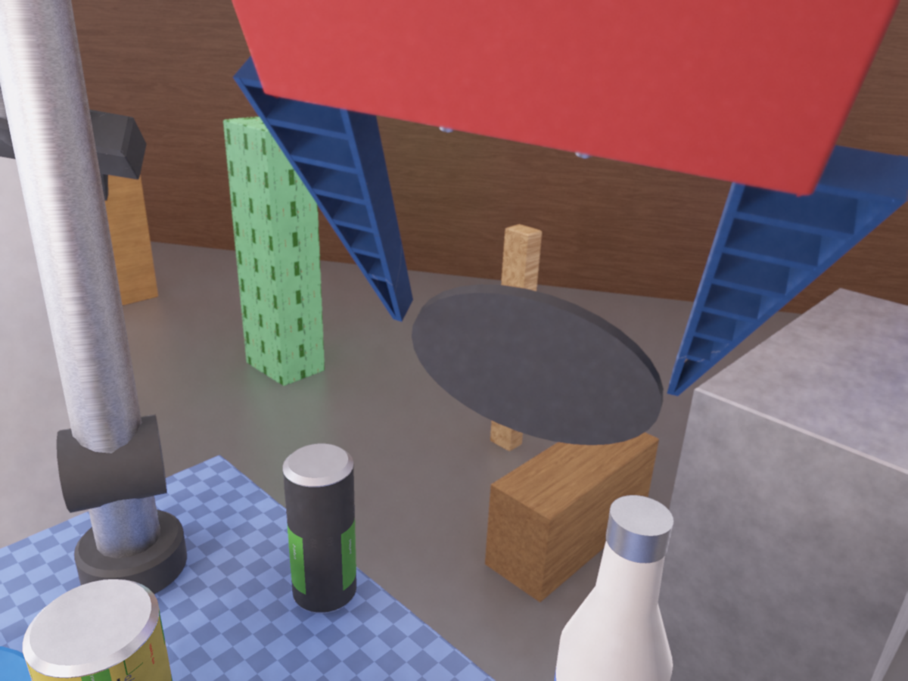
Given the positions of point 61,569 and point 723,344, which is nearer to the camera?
point 723,344

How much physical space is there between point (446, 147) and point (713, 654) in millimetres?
2713

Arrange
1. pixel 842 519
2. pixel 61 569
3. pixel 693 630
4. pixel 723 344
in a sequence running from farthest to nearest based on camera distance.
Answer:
pixel 693 630 > pixel 842 519 > pixel 61 569 > pixel 723 344

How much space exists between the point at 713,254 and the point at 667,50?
0.232ft

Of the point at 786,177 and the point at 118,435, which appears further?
the point at 118,435

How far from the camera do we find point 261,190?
2.383 metres

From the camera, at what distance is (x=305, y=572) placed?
1.837ft

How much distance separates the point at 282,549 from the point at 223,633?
0.325 ft

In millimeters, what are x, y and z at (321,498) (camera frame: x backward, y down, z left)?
(-528, 116, 98)

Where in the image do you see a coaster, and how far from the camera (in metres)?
[538, 365], 0.276 metres

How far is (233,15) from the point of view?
11.478 ft

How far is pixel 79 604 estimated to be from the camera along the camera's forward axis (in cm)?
43.9

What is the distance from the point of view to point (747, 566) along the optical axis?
1.294m

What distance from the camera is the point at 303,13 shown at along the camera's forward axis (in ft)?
0.514

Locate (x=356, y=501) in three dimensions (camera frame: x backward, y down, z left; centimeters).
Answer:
(-207.7, 46.7, 28.5)

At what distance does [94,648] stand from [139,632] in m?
0.024

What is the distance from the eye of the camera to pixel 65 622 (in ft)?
1.400

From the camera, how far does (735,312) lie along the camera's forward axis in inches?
8.11
